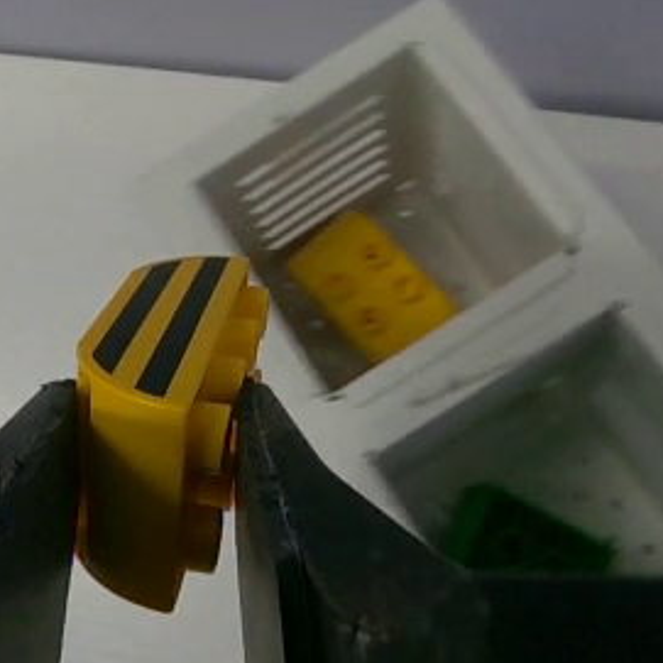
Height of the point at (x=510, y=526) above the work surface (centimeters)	4.5
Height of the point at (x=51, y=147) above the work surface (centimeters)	0.0
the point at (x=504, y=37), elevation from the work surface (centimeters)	4.6
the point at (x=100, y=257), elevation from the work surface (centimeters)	0.0
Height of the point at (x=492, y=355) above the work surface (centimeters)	13.0
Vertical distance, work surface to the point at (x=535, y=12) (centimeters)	6.3
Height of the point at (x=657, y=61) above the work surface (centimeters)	3.9
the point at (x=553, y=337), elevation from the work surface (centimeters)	13.0
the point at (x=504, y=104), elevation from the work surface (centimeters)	12.9
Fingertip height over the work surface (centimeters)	24.2
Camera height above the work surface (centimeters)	38.6
